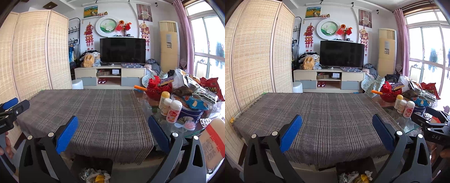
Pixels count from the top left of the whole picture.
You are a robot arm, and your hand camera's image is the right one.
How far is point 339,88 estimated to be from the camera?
5.981 feet

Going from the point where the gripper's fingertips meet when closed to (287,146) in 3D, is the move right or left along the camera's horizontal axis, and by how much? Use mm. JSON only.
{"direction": "left", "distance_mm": 54}

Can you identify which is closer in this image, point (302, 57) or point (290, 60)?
point (290, 60)

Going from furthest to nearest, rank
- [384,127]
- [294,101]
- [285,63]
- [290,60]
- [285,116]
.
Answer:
[290,60] → [285,63] → [294,101] → [285,116] → [384,127]

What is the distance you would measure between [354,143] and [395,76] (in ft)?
5.900

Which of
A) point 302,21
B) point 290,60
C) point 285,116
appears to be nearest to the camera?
point 285,116

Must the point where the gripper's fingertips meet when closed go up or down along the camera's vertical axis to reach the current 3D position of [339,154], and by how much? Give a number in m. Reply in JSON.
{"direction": "down", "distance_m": 0.192}

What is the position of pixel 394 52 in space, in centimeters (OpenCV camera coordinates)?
(130.8, -89.9, 156.2)

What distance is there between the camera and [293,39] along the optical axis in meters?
1.745

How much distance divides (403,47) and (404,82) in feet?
5.194

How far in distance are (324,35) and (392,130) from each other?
2312 mm

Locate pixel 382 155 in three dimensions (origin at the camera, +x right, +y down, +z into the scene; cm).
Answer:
(23.6, 34.2, 31.8)

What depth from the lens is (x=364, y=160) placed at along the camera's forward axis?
0.319 metres

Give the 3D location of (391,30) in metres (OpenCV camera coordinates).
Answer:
(1.288, -1.445, 1.400)

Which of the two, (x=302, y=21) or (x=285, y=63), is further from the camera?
(x=302, y=21)

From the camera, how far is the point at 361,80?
1765 mm

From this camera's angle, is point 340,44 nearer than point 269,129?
No

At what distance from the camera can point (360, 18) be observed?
1.720 m

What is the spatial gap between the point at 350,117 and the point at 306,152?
280 mm

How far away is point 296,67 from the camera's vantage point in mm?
1818

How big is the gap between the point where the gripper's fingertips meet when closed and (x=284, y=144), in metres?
0.089

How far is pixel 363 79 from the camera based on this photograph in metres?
1.763

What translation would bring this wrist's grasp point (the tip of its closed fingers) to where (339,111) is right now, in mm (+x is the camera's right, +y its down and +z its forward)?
(8, 86, 359)

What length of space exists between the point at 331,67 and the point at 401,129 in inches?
72.68

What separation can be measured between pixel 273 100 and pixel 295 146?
0.471m

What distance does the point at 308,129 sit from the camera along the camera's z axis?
33.6 centimetres

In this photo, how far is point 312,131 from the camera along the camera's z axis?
32.6cm
